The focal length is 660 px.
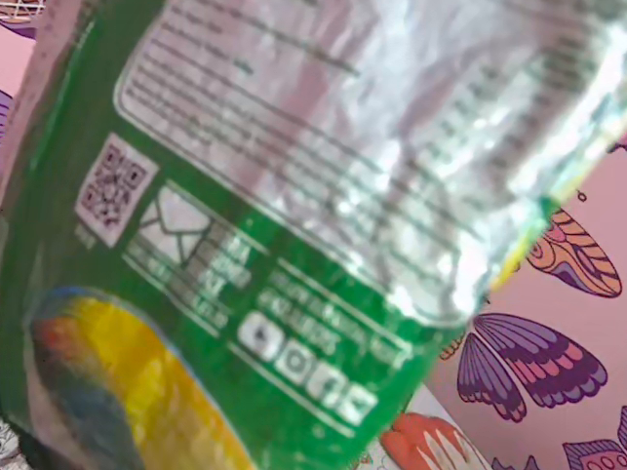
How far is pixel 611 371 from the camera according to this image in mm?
798

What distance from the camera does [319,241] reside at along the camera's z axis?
7.3 cm

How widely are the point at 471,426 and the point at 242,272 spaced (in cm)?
88.8

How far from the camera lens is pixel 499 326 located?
0.863 meters

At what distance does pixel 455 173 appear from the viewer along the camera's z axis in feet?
0.234

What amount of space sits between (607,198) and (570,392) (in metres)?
0.214

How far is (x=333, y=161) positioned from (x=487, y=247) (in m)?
0.018

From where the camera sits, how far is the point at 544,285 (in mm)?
822

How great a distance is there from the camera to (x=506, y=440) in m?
0.886

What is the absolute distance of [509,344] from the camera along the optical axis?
33.91 inches

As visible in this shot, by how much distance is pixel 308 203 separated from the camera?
2.87 inches

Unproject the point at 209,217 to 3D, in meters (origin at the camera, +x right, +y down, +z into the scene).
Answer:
(-0.013, -0.002, 0.076)

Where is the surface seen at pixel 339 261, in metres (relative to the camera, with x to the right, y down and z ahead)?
(0.002, 0.002, 0.073)

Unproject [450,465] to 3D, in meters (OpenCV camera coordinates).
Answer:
(0.136, 0.225, 0.756)

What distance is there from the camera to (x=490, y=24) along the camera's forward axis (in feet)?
0.233
